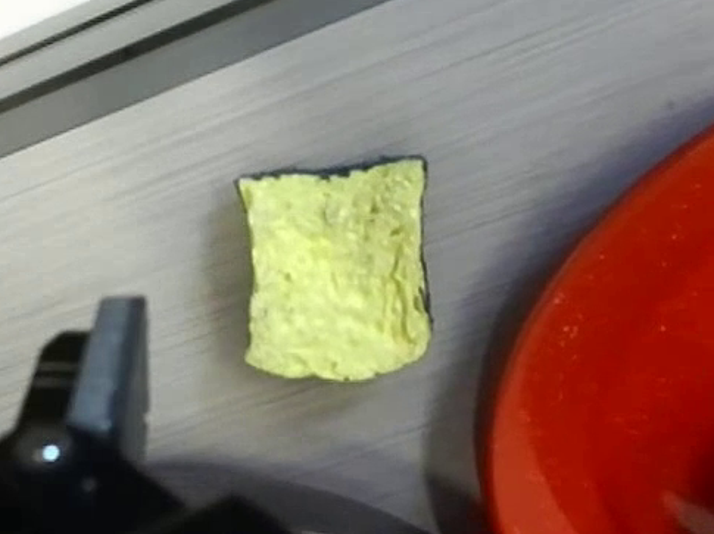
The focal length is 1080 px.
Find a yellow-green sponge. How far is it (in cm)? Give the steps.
Pixel: (339, 277)
Edge pixels: (331, 171), (340, 380)
Apparent size = sqrt((340 - 331)^2 + (380 - 171)^2) = 209 px
Actual size ≈ 6.4 cm
Depth = focal length * actual size / apparent size = 1080 * 6.4 / 209 = 33.1 cm
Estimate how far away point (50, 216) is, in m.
0.318
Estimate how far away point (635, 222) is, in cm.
29.5
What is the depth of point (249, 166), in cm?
31.0
